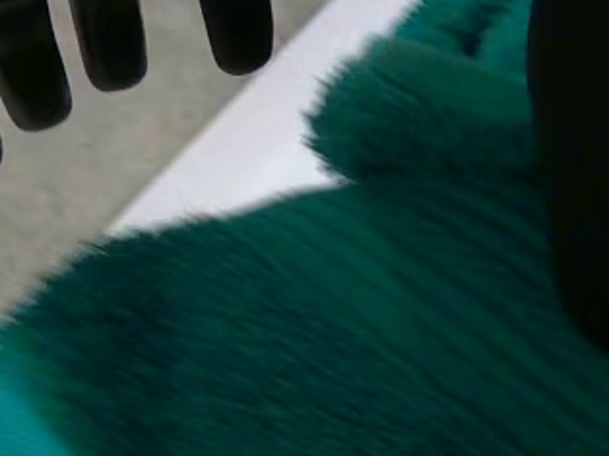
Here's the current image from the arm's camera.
Q: Distance from pixel (x=375, y=12) to pixel (x=144, y=123)? Use cm. Round it. Number only.
A: 18
Q: Distance from pixel (x=225, y=109) to pixel (x=284, y=148)? Use cm. Round it. Number only.
A: 18
Q: Let me know the depth of pixel (x=144, y=123). Use cm. Round it. Number only.
A: 53
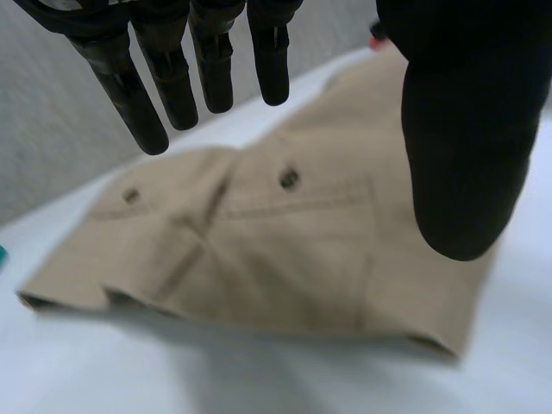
Q: Distance from pixel (x=346, y=38) to pixel (x=76, y=207)? Use cm. Round it. Number only.
A: 82
Q: Distance from pixel (x=11, y=308) to pixel (x=61, y=395)? Use cm. Round it. Number only.
A: 16
Q: Let me know the depth of pixel (x=346, y=38). Use cm. Round it. Number only.
A: 96
